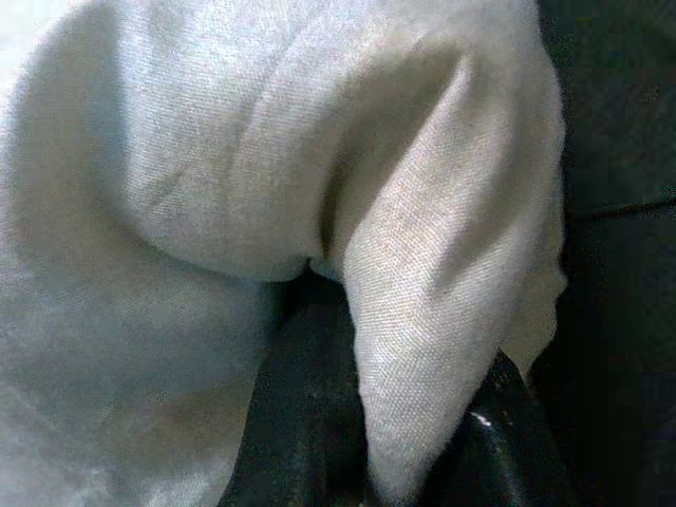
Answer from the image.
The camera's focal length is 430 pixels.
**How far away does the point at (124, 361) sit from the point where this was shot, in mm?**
74 millimeters

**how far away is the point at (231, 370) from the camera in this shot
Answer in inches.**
3.3 inches

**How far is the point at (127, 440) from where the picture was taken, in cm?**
8.6 centimeters

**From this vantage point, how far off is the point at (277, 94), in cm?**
5.6 centimeters

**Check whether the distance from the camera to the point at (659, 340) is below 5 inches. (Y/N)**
N

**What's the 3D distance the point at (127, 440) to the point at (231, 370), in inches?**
1.0 inches

